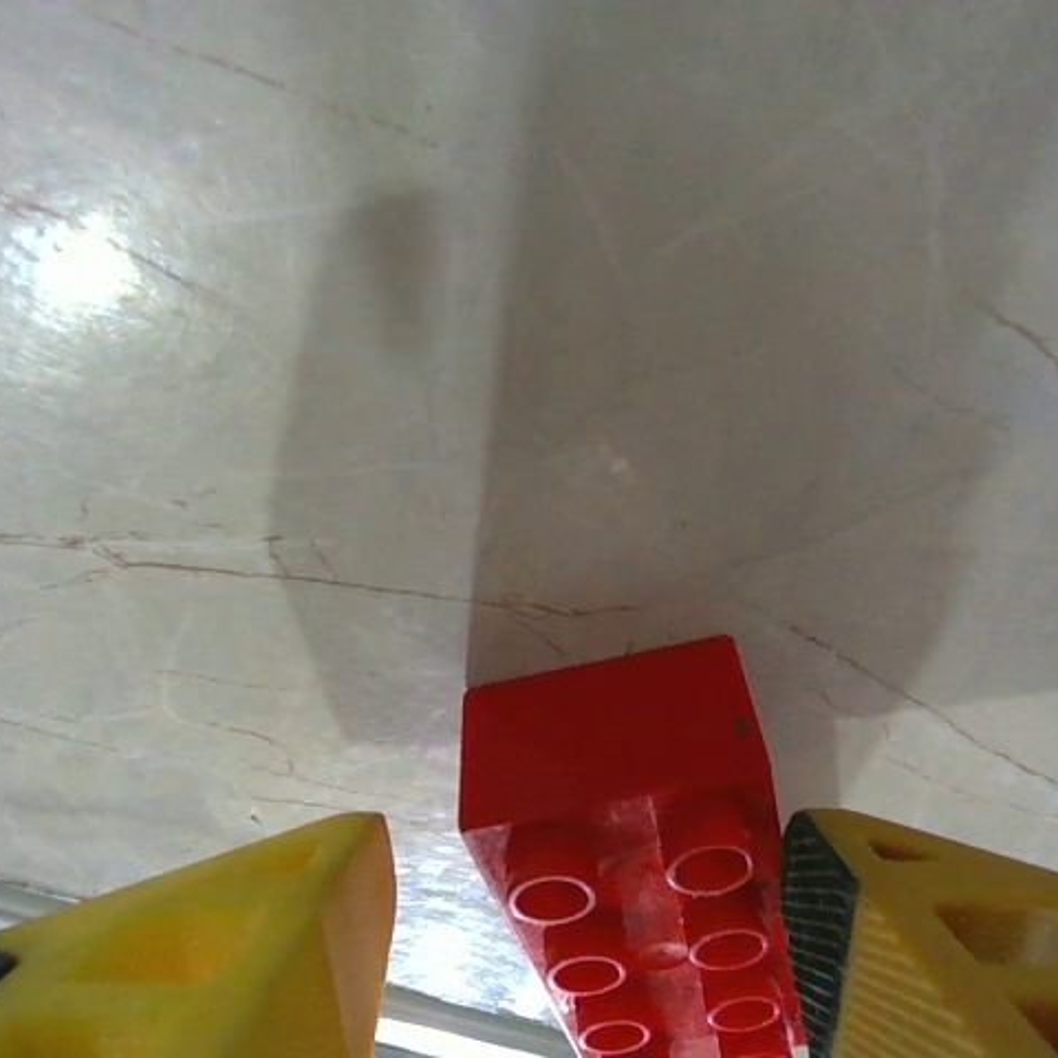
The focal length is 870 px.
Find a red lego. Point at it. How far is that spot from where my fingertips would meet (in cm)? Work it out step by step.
Where the fingertips would meet: pixel (589, 858), depth ≈ 9.3 cm
Red lego: pixel (618, 810), depth ≈ 8.6 cm
Forward = object depth − fingertip depth = 8.6 − 9.3 = -0.7 cm
Right of the fingertips ≈ 0.3 cm
Down from the fingertips ≈ -0.7 cm
Total distance = √(forward² + right² + down²) = √((-0.7)² + 0.3² + (-0.7)²) = 1.0 cm
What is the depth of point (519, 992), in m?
0.146
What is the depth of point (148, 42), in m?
0.060
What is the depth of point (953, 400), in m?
0.082
